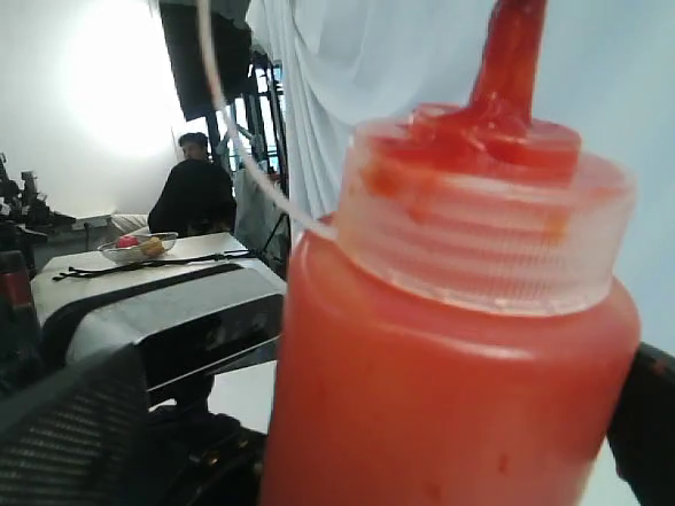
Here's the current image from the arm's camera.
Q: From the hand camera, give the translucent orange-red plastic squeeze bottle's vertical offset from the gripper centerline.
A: Up by 30 mm
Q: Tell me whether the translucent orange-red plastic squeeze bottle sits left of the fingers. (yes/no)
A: No
